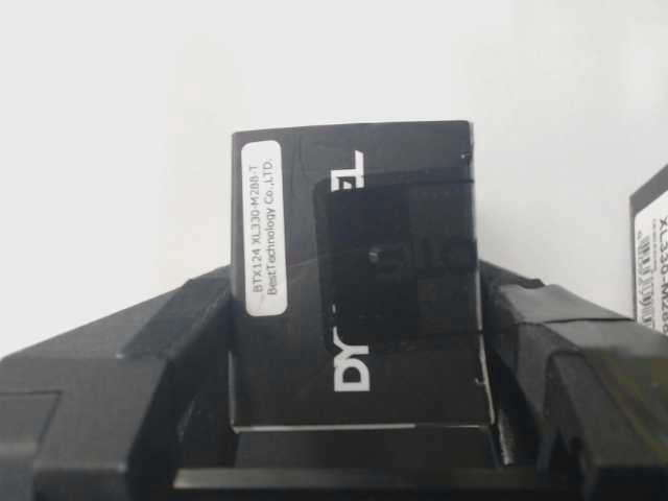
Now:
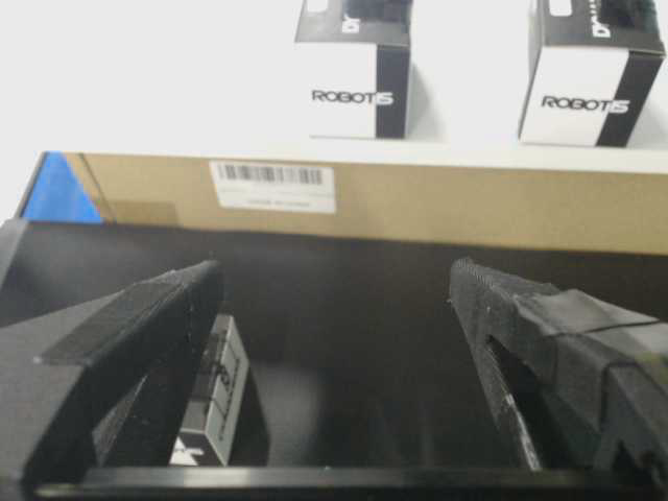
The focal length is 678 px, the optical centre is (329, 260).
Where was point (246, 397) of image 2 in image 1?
out of view
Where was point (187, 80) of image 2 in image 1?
[43, 279]
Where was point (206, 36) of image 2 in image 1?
[63, 161]
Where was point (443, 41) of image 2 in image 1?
[506, 154]
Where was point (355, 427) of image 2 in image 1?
out of view
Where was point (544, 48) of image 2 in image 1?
out of view
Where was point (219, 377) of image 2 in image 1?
out of view
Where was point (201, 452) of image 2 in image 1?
out of view
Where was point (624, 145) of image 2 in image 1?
out of view
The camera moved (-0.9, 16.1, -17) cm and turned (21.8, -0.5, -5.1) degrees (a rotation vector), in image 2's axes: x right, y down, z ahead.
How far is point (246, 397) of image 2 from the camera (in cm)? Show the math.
Match in image 1: out of view, so can't triangulate
Depth by eye ≈ 36.1 cm
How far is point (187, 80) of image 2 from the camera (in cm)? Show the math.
Match in image 1: (43, 279)
Lens distortion: small
Corrected for the turn = (43, 279) rotated by (-21.8, 0.5, 5.1) degrees = (14, 524)
Shift in y = 524 - 80 = 444 px
Pixels from centre = 524 - 260 = 264 px
Depth = (focal length × move down - pixels from centre × move ahead) / shift = (678 × 16.1 - 264 × (-17)) / 444 = (10915.8 - (-4488)) / 444 = 15403.8 / 444 = 34.7 cm
